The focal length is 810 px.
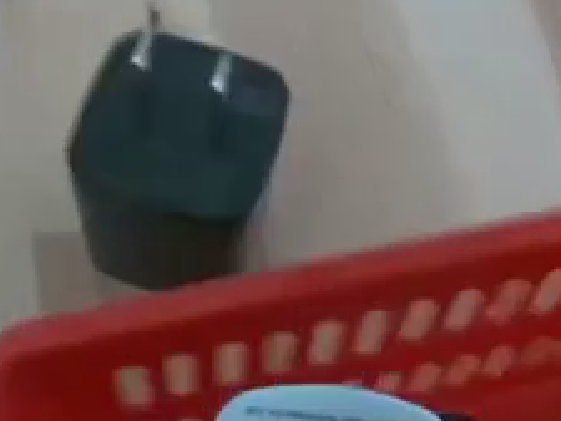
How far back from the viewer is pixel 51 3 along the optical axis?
0.618 ft

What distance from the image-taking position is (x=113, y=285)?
159mm

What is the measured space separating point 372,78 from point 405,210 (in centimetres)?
3.3

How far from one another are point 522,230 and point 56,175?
9.9cm

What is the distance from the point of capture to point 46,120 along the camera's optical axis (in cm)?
17.5

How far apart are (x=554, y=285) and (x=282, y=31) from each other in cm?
9.6

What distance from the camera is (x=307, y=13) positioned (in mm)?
195

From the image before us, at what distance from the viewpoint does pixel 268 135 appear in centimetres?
13.4

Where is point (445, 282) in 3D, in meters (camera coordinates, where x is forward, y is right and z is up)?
(0.110, 0.022, -0.010)

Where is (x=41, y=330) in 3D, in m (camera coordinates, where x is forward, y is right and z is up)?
(0.096, -0.029, -0.015)

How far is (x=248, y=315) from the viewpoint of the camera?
0.10 m

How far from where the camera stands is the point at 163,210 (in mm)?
127

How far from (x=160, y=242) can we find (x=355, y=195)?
5.3 cm

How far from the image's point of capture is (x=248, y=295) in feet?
0.33

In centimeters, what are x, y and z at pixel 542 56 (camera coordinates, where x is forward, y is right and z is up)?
(19.7, 6.1, 3.5)

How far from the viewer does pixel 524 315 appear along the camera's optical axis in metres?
0.13
